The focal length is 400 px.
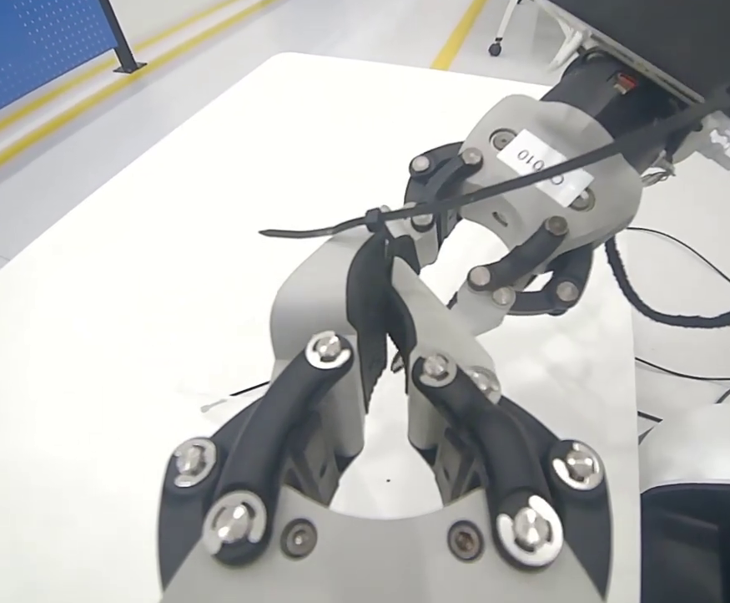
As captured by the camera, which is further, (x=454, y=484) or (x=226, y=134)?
(x=226, y=134)

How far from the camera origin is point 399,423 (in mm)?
295

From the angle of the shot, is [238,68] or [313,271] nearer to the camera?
[313,271]

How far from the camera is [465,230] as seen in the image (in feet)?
1.32

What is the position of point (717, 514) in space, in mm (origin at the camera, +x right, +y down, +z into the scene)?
(472, 290, 515)

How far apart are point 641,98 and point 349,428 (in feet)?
0.54

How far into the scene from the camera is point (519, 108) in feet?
0.51

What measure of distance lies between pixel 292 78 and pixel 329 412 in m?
0.68

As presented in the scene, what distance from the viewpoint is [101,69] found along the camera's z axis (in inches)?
79.12

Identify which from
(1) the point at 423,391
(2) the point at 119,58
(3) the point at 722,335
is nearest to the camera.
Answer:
(1) the point at 423,391

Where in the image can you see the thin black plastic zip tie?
(376,217)

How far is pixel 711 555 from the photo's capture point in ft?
1.67

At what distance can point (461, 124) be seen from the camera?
52.6 centimetres

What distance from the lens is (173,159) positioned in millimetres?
500

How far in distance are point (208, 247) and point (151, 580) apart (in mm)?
273

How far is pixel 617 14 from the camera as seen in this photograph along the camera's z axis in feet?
0.23

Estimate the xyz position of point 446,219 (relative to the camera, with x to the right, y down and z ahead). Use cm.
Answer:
(3.4, -3.4, 16.4)

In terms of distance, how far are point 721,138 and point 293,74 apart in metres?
0.65
